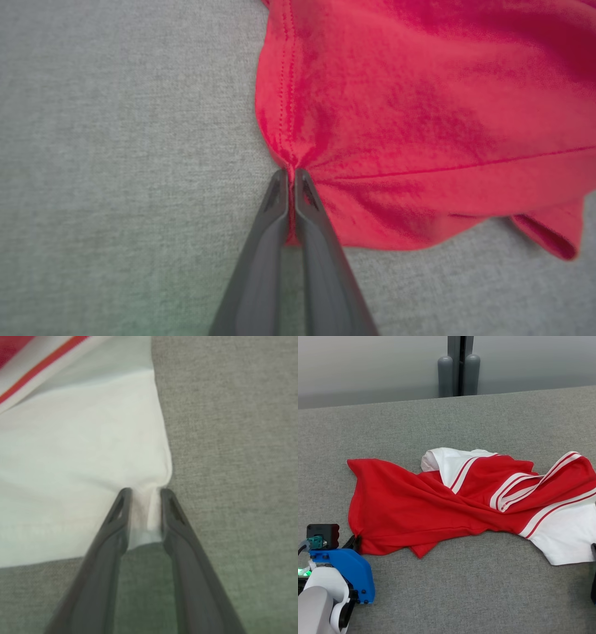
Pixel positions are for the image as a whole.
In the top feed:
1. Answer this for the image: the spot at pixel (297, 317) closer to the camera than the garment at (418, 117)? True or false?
True
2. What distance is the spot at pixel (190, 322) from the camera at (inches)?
3.0 in or so.
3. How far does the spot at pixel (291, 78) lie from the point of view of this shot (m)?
It's roughly 0.113 m from the lens.
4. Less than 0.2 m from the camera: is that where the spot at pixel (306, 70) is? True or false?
True
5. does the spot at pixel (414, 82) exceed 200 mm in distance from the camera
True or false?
False
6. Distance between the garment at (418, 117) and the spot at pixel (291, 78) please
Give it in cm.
approx 6.4 cm
